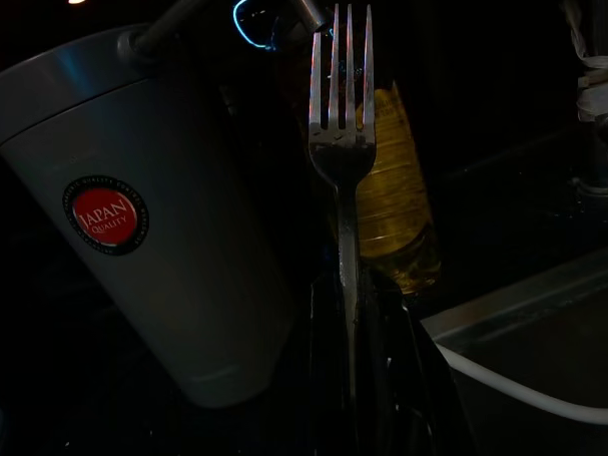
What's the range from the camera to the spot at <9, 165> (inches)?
8.7 inches or so.
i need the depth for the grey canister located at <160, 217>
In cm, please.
Its depth is about 22.2 centimetres.
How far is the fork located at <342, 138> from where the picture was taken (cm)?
11.5 centimetres.
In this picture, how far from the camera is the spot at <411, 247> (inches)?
12.8 inches or so.
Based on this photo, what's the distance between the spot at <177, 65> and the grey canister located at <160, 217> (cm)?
Looks like 8.5 centimetres.
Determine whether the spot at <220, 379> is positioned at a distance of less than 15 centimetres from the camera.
no
